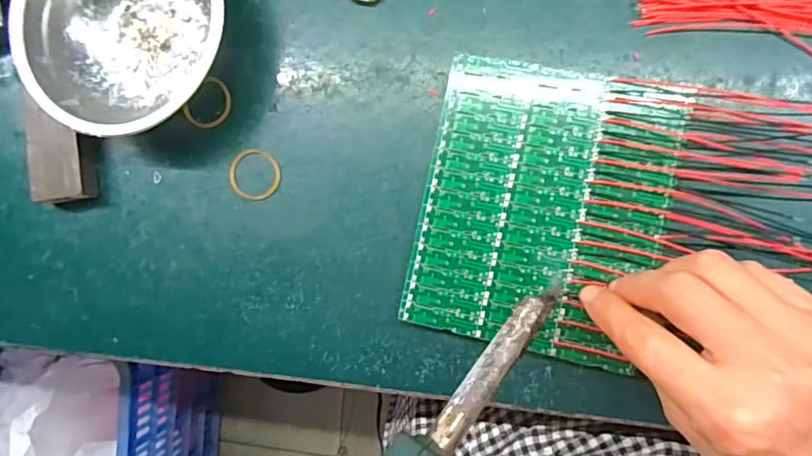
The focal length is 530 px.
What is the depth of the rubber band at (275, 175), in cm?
32.0
